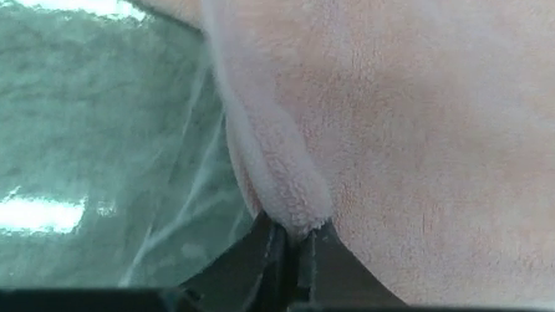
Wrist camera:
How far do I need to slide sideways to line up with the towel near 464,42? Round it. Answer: Roughly 6 cm right for the towel near 464,42.
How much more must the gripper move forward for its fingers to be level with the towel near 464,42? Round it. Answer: Close to 7 cm.
